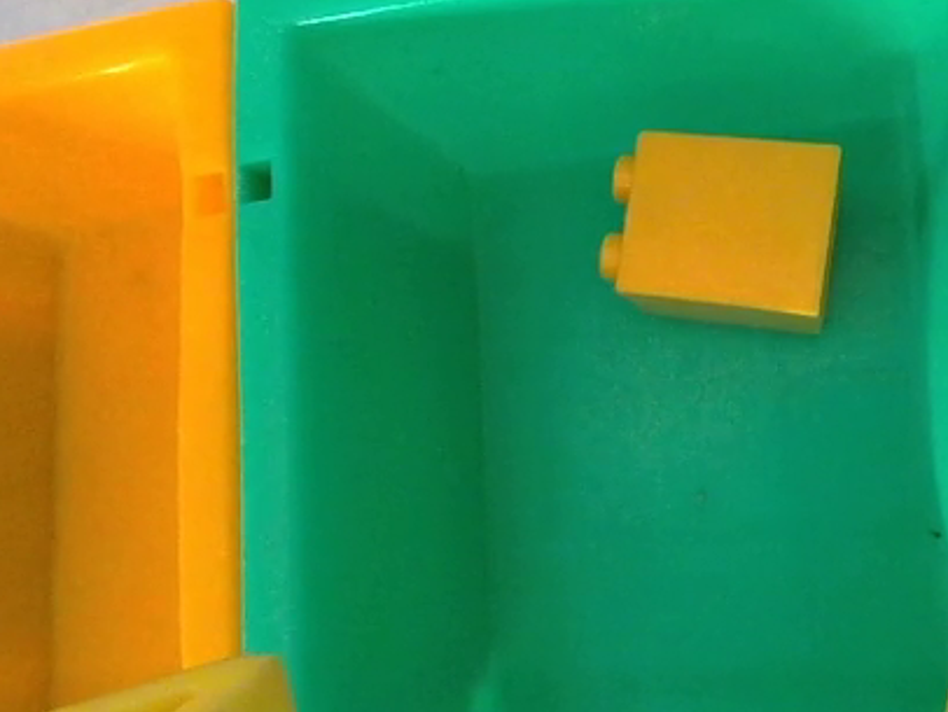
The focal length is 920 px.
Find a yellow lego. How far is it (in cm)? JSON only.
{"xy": [729, 227], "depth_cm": 17.1}
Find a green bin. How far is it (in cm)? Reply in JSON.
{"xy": [360, 379], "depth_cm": 16.1}
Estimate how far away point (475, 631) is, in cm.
19.8
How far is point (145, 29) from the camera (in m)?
0.155
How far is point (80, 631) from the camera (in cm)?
23.2
